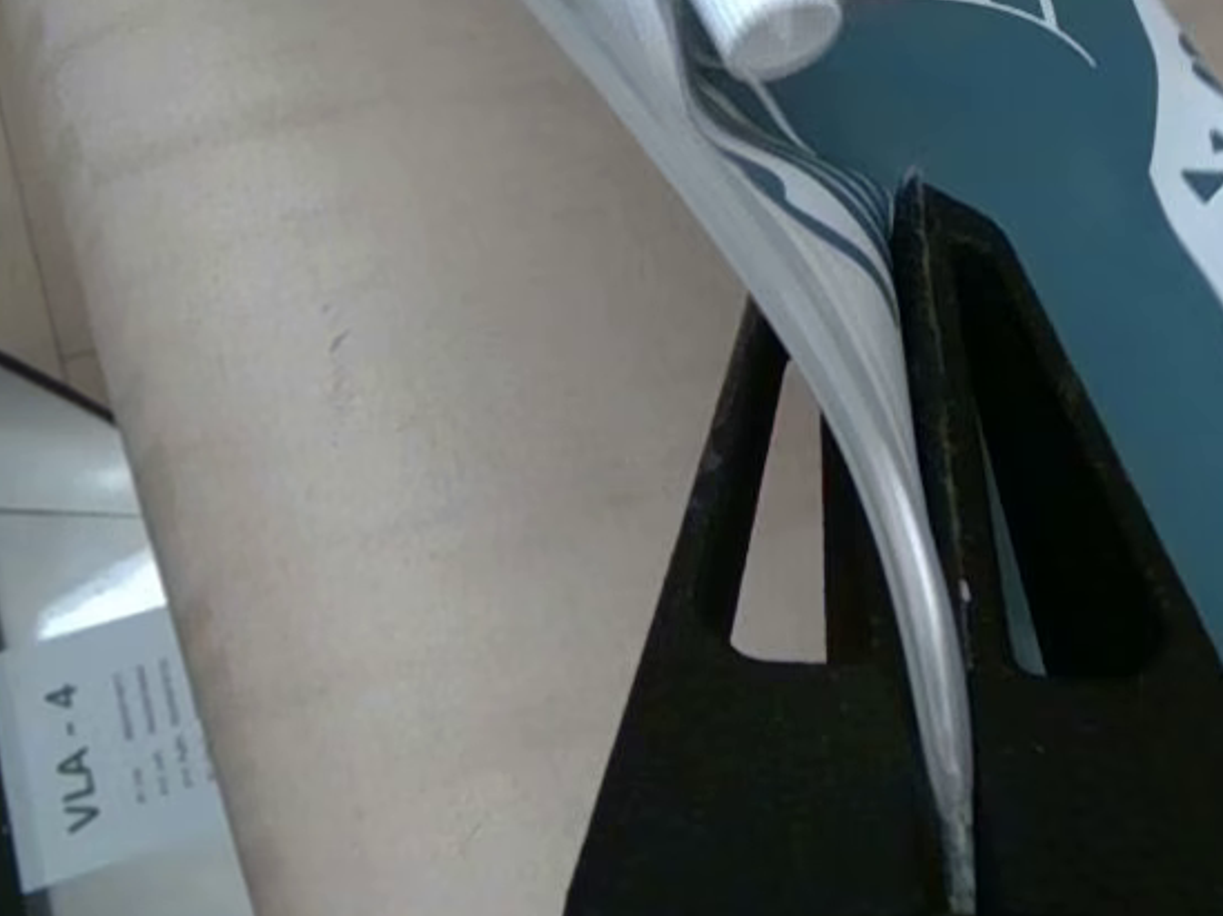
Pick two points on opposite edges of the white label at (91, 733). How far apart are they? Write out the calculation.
Real size ≈ 10.3 cm
Opposite edges: (65, 635), (126, 859)
Apparent size = √((126 - 65)² + (859 - 635)²) = 232 px
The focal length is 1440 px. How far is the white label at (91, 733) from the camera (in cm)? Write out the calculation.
Depth = focal length · real size / apparent size = 1440 · 10.3 / 232 = 63.9 cm
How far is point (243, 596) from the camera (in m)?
0.174
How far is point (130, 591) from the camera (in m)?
0.670
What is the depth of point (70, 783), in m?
0.632
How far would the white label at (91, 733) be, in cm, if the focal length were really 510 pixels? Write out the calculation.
Depth = focal length · real size / apparent size = 510 · 10.3 / 232 = 22.6 cm
